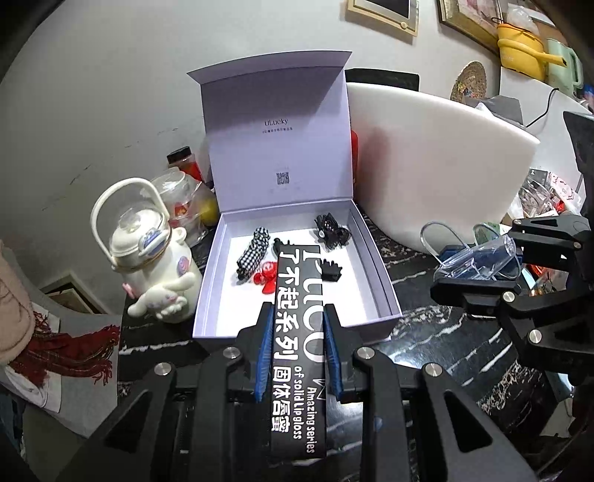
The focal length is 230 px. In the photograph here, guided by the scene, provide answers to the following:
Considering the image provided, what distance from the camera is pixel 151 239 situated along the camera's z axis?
19.5cm

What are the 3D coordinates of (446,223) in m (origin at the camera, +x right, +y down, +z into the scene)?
(0.235, -0.043, 0.299)

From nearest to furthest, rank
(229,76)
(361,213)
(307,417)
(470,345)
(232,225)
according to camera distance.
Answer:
1. (307,417)
2. (470,345)
3. (229,76)
4. (232,225)
5. (361,213)

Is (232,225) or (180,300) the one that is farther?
(232,225)

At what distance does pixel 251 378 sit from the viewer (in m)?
0.070

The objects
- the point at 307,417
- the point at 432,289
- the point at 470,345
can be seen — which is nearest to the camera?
the point at 307,417

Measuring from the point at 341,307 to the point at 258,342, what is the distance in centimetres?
21.7

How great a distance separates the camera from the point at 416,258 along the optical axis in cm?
33.8

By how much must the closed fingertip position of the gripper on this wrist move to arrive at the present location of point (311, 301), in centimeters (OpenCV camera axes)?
(0.8, -0.8, -1.5)

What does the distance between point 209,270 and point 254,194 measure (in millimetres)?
142

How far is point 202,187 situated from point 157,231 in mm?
177

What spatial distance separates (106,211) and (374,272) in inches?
26.48

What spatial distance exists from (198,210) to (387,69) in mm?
605

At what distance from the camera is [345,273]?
328 millimetres

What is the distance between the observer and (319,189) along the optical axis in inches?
14.03

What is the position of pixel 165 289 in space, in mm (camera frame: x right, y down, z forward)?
(-143, 43, 219)

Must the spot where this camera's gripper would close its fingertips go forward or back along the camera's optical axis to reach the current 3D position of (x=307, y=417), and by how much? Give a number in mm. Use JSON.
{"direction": "back", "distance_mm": 50}

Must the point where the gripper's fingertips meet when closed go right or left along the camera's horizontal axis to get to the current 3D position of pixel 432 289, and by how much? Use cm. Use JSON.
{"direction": "right", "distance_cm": 7.8}

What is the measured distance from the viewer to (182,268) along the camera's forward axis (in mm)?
235

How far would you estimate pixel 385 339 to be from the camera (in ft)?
0.813

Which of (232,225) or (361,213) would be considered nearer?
(232,225)

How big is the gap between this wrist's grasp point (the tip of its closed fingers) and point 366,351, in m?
0.059

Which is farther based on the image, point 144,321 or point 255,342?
point 144,321

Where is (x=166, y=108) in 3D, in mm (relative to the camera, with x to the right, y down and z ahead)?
(-296, -324, 382)

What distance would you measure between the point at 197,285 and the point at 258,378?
0.233 metres

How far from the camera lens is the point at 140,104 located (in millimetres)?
349

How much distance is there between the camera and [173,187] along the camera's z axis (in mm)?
324
